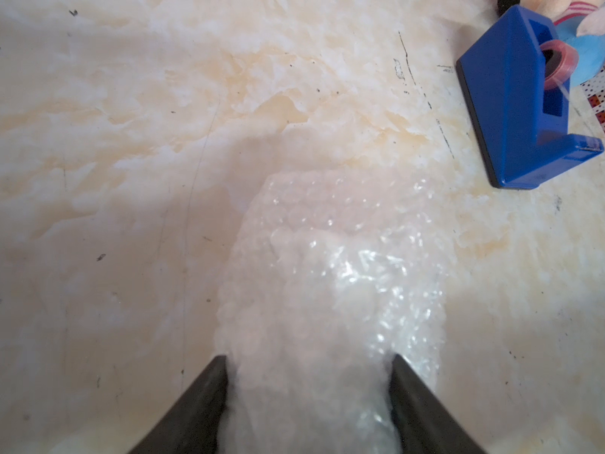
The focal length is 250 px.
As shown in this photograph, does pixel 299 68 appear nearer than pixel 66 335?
No

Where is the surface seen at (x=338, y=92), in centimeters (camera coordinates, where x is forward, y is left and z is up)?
(20.9, -3.0, 10.4)

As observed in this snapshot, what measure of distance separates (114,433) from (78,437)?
0.043 ft

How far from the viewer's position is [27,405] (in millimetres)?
106

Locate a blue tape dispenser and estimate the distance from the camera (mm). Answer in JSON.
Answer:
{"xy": [520, 118], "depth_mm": 226}

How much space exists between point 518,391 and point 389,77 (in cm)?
26.5

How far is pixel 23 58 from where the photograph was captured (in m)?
0.137

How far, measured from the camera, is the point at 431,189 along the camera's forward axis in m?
0.216

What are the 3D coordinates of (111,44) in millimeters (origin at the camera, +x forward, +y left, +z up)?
(156, 117, 105)

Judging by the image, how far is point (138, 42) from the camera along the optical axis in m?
0.162

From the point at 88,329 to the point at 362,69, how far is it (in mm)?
258

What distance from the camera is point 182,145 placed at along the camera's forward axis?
15.5 cm

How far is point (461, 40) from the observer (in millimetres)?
299

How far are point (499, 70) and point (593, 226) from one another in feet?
0.690

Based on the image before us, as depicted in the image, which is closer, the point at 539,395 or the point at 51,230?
the point at 51,230

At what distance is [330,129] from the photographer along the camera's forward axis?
19.6cm

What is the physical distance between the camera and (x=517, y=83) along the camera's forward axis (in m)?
0.229

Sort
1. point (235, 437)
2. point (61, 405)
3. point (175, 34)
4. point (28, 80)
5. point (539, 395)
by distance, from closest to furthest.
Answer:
point (235, 437) < point (61, 405) < point (28, 80) < point (175, 34) < point (539, 395)
